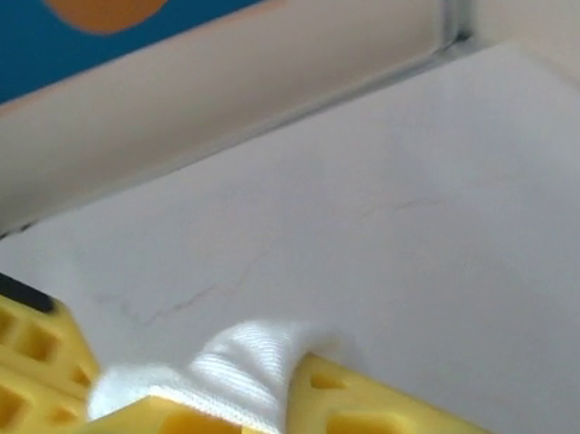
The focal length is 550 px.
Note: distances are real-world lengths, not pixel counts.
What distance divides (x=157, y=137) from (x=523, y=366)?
1.650 feet

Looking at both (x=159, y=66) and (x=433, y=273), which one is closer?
(x=433, y=273)

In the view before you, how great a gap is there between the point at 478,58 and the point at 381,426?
2.311 feet

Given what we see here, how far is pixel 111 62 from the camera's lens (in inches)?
24.63

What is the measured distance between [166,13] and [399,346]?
0.438 metres

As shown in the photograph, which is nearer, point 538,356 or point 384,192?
point 538,356

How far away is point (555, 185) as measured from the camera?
541 mm

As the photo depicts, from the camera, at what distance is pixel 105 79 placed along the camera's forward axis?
63.6 cm

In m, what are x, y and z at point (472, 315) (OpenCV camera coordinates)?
(0.153, 0.082, 0.471)

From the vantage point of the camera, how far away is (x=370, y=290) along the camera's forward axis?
1.661 ft

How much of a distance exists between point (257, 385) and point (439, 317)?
423 mm

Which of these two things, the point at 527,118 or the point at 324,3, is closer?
the point at 527,118

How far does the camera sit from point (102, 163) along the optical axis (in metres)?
0.709

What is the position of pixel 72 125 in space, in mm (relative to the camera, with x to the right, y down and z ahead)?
(-265, -112, 658)

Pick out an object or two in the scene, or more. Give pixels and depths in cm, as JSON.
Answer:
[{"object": "white hem", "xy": [240, 364], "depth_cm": 8.1}]

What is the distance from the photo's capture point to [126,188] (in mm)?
715

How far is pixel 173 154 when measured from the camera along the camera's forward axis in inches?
29.33

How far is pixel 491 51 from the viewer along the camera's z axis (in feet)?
2.301
